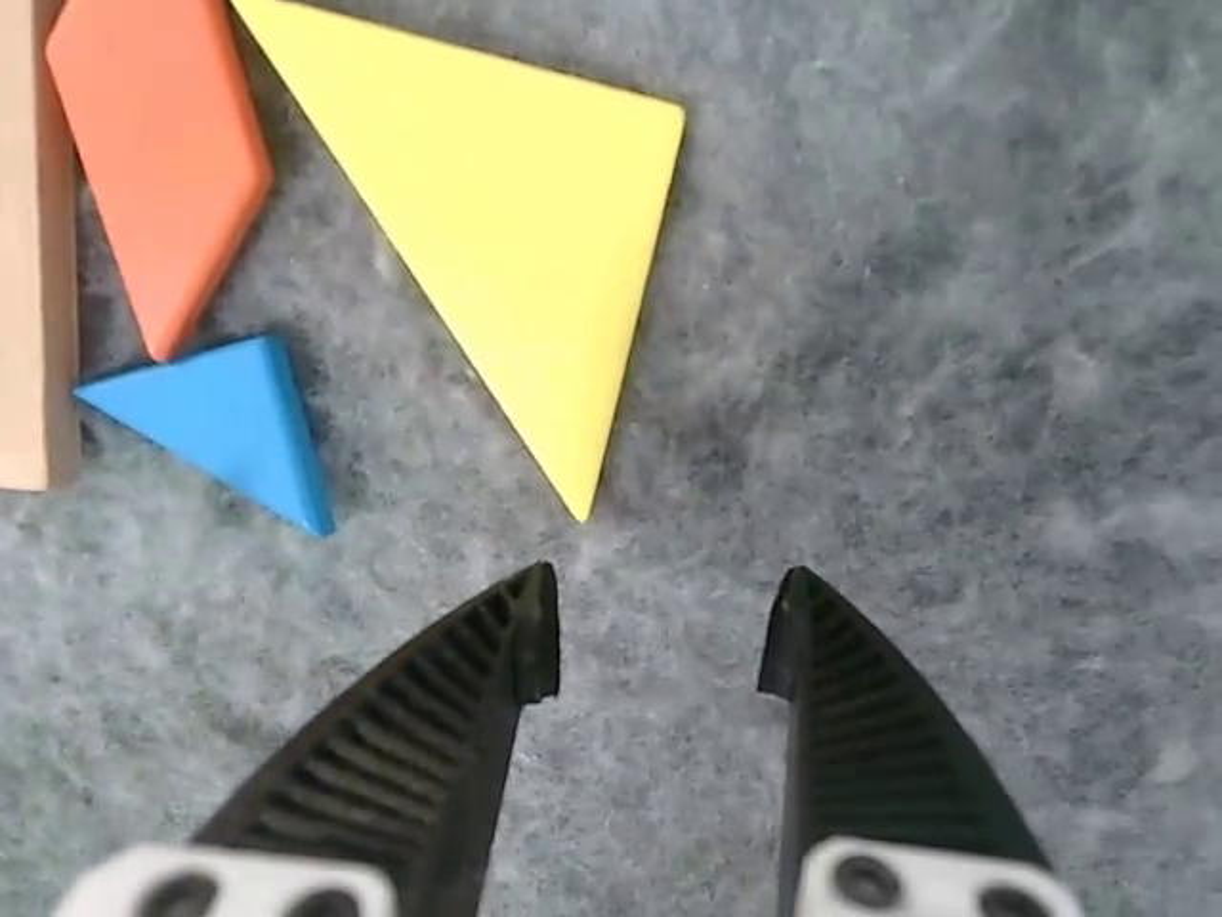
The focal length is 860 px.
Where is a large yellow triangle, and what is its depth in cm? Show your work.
Position in the image: (516, 180)
Endpoints: (406, 261), (649, 99)
Apparent span = sqrt((649 - 406)^2 + (261 - 99)^2) = 292 px
Actual span: about 4.7 cm
Distance = focal length * actual span / apparent span = 860 * 4.7 / 292 = 13.8 cm
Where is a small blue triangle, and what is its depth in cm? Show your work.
Position in the image: (226, 409)
Endpoints: (200, 468), (274, 337)
Apparent span = sqrt((274 - 200)^2 + (468 - 337)^2) = 150 px
Actual span: about 2.7 cm
Distance = focal length * actual span / apparent span = 860 * 2.7 / 150 = 15.5 cm
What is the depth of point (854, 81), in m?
0.14
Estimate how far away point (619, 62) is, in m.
0.14
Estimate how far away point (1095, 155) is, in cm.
14.2
